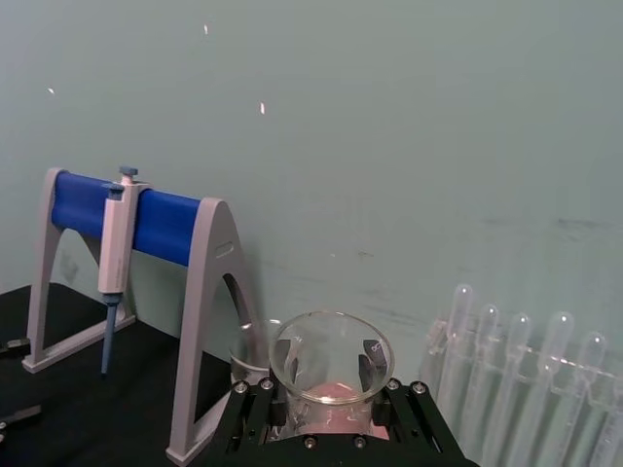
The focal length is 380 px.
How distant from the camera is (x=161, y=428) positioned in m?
0.45

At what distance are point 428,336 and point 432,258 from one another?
0.09 metres

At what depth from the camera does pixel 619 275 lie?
0.29m

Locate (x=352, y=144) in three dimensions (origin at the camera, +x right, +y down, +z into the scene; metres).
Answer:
(0.043, -0.089, 0.380)

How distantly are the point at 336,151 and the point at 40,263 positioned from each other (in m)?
0.42

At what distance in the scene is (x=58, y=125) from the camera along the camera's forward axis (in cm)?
63.6

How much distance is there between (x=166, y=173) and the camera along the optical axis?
53.1 centimetres

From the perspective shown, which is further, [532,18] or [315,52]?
[315,52]

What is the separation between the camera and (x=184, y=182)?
51.8 centimetres

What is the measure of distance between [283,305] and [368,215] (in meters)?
0.17

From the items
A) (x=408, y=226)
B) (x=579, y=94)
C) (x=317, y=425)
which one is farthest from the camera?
(x=408, y=226)

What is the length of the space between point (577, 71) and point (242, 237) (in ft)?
1.22

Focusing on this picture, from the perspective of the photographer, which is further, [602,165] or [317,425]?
[602,165]

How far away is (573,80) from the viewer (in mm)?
279

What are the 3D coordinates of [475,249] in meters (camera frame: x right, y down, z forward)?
(0.151, 0.014, 0.346)

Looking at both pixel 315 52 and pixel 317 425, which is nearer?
pixel 317 425

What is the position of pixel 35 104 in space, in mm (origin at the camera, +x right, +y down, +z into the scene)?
(-472, -223, 655)

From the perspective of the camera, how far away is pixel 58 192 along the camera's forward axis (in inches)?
19.58

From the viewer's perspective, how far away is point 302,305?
0.47 metres

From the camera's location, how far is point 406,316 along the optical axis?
40.0 centimetres

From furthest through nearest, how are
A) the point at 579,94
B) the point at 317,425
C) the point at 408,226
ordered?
the point at 408,226, the point at 579,94, the point at 317,425

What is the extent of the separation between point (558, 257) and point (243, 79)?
0.36 m

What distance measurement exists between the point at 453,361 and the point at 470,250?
0.12 meters
